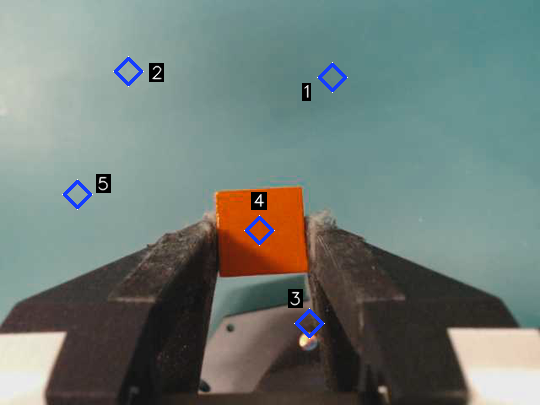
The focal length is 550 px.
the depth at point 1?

That's 35.6 cm.

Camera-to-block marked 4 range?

The depth is 15.7 cm.

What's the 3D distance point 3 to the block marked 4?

It comes to 18.8 cm.

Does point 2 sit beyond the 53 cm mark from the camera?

No.

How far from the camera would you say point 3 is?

Its depth is about 33.3 cm.

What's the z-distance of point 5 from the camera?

36.4 cm from the camera.

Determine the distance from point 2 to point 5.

Close to 8.9 cm.

